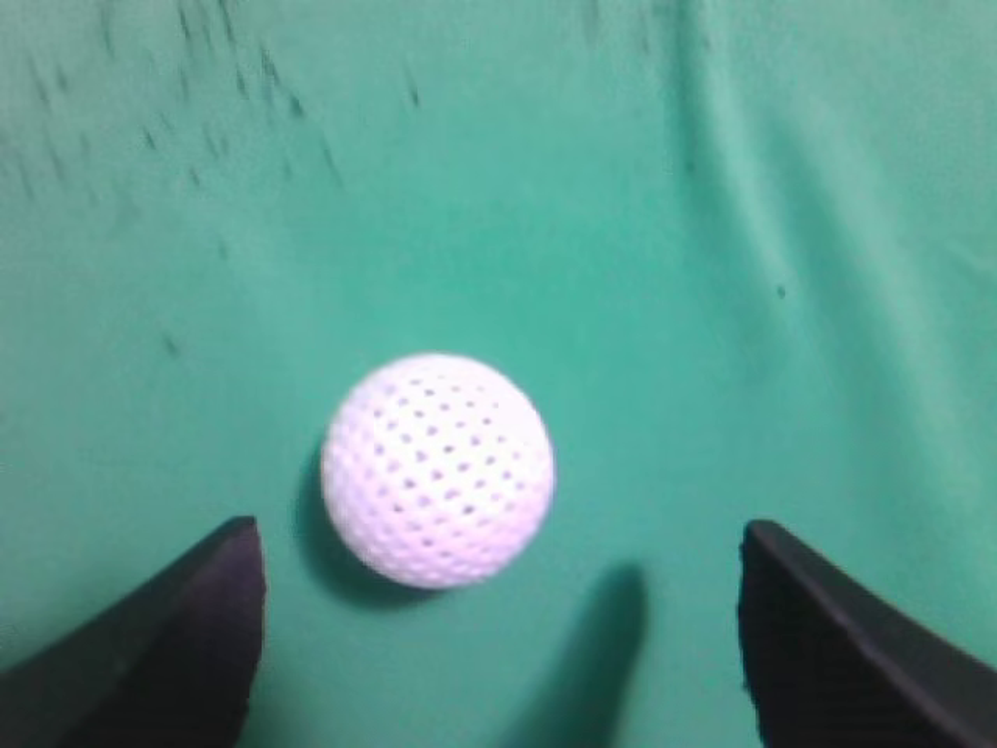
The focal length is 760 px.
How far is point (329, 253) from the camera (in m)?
0.148
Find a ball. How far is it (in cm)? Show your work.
Location: (438, 452)
Opposite edges: (354, 388), (518, 552)
Size in pixels = √((518 − 354)² + (552 − 388)²) = 232 px
True size ≈ 4.2 cm
Depth = focal length × true size / size in pixels = 760 × 4.2 / 232 = 13.8 cm
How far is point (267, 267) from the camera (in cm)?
14.8
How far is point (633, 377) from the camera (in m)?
0.154
